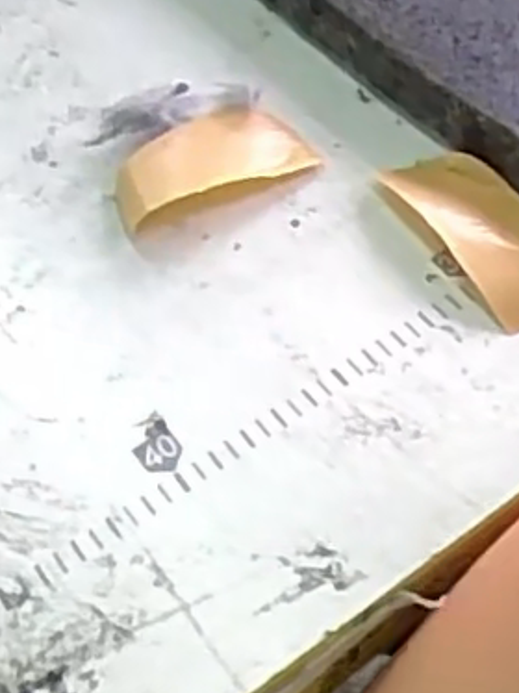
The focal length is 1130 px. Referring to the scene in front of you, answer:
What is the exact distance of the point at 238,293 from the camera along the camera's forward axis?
1.058ft

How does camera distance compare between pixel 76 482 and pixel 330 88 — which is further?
pixel 330 88

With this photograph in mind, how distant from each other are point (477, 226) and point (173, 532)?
12.3 cm

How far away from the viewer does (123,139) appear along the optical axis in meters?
0.35

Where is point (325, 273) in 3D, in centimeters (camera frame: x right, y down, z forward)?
(1.9, -2.1, 32.4)

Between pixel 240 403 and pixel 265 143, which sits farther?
pixel 265 143

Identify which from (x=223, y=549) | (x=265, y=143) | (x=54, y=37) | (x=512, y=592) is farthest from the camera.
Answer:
(x=54, y=37)

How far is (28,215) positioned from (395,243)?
112 mm

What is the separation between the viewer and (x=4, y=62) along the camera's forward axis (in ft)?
1.27

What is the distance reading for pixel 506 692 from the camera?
247mm

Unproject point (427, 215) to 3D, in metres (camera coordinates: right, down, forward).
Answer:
(0.049, -0.038, 0.328)

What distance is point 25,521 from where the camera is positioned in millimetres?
287

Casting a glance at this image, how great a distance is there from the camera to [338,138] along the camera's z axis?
1.157 feet

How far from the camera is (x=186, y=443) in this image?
29.6 cm

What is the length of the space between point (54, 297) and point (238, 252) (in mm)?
54

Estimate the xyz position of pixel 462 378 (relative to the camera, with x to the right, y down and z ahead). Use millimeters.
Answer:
(54, 9, 300)

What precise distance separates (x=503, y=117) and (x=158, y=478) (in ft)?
0.47

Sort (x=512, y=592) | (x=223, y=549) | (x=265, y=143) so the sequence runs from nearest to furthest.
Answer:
(x=512, y=592), (x=223, y=549), (x=265, y=143)

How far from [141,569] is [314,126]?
0.15m

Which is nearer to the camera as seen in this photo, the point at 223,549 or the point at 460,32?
the point at 223,549

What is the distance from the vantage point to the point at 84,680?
0.865 ft

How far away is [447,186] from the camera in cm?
33.6

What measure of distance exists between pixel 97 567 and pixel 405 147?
160 millimetres
